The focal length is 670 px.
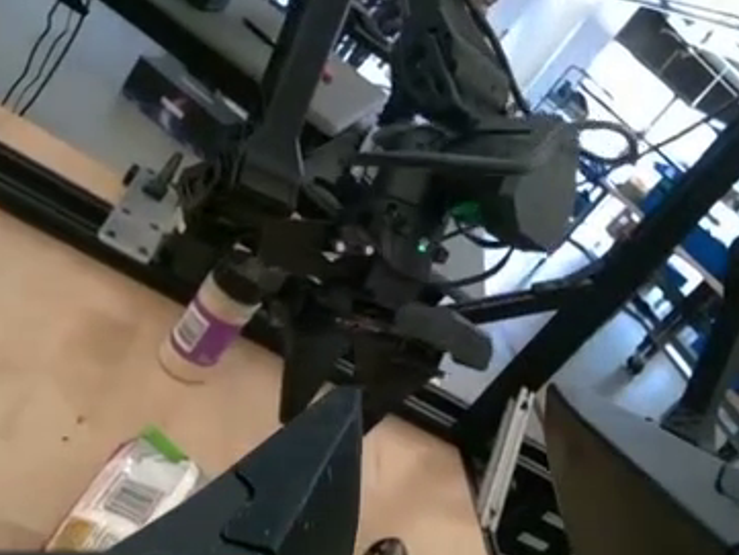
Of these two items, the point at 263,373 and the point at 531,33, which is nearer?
the point at 263,373

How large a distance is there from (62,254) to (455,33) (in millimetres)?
378

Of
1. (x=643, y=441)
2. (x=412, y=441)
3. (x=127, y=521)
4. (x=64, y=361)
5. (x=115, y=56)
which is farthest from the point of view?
(x=115, y=56)

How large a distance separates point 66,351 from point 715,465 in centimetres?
49.4

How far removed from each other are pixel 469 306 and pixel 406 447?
16.0cm

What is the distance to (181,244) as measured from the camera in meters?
0.625

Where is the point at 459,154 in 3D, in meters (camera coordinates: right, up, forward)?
(0.053, 0.072, 0.391)

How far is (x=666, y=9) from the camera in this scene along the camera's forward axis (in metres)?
4.443

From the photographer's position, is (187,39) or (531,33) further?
(531,33)

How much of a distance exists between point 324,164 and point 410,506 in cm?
54.8

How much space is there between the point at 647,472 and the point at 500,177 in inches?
12.20

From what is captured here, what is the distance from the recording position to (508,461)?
0.689m

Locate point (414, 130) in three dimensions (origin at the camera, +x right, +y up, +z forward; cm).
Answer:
(3.0, 9.6, 43.2)

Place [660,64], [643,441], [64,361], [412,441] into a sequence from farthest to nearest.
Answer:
[660,64], [412,441], [64,361], [643,441]

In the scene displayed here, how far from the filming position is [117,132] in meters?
2.873

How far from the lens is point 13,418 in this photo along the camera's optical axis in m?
0.418

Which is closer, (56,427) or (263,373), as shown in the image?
(56,427)

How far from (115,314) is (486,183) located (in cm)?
34.4

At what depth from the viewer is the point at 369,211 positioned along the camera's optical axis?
16.09 inches

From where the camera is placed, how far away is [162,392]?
1.708ft

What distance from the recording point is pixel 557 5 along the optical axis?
4.702 m

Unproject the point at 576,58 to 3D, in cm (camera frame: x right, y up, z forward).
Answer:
(148.6, 157.1, 472.9)

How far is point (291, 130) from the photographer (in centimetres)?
58.8
